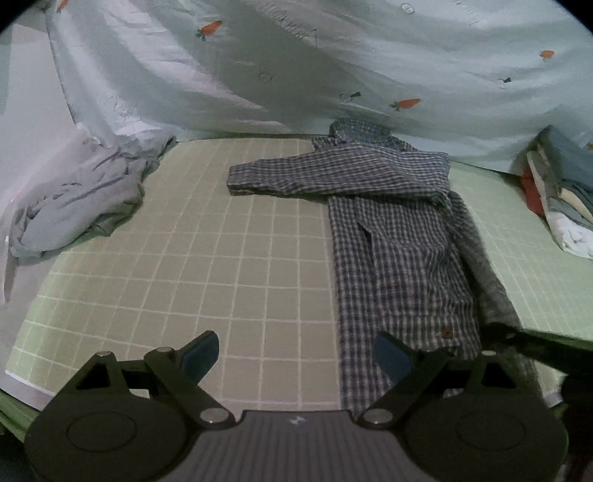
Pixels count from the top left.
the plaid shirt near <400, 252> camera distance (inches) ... 12.8
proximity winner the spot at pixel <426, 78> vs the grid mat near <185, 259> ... grid mat near <185, 259>
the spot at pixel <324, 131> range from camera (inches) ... 24.8
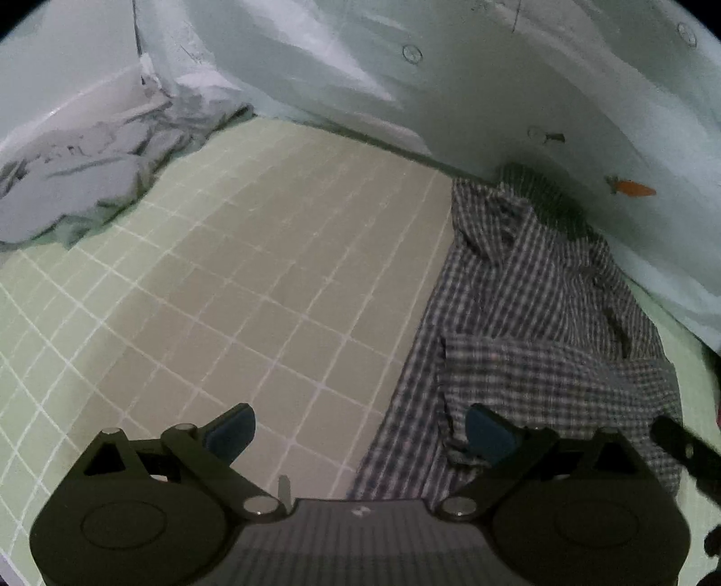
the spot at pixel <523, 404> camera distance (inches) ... 9.4
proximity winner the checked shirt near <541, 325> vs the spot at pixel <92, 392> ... spot at pixel <92, 392>
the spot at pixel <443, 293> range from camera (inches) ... 11.2
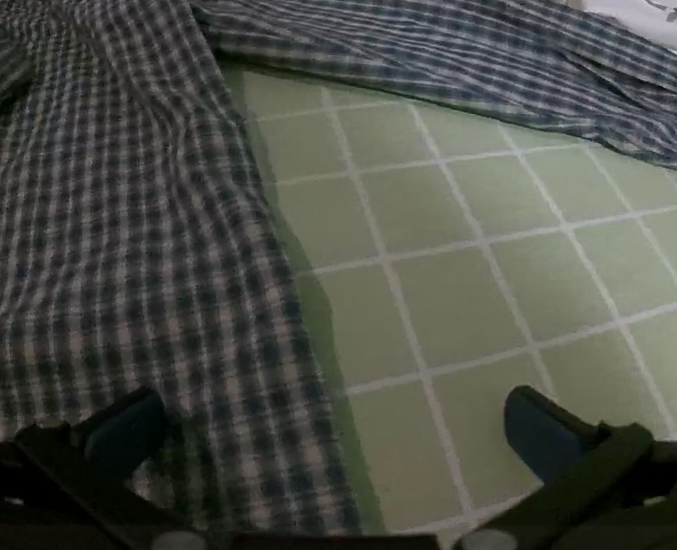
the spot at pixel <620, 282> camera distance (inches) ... 7.2
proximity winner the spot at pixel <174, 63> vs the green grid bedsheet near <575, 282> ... green grid bedsheet near <575, 282>
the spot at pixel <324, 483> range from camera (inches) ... 5.3
